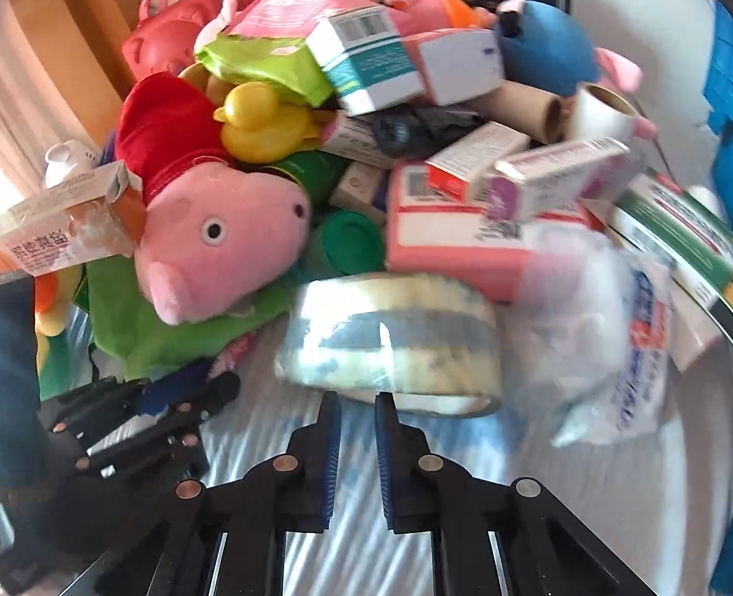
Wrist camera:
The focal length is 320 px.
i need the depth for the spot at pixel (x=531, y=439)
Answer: 5.3 in
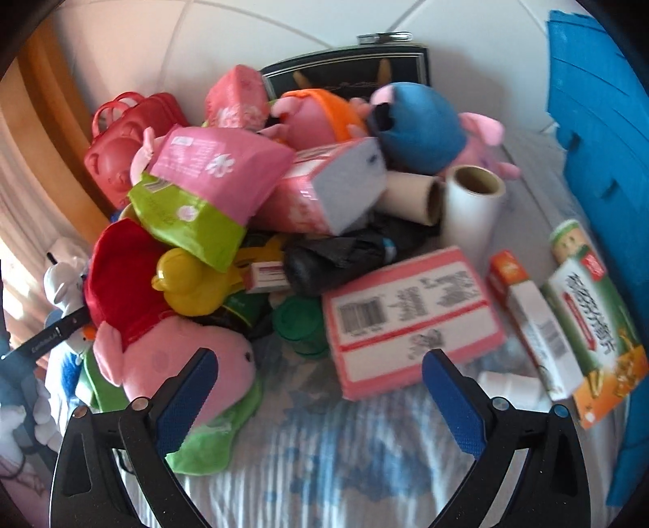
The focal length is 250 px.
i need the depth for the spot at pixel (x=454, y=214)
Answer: 6.4 in
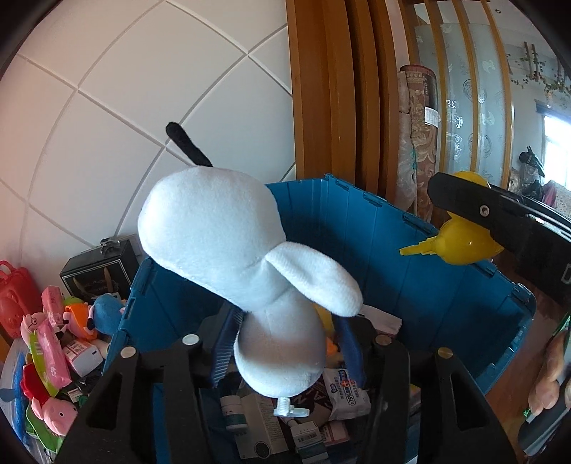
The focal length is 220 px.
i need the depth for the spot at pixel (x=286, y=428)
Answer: 9.1 in
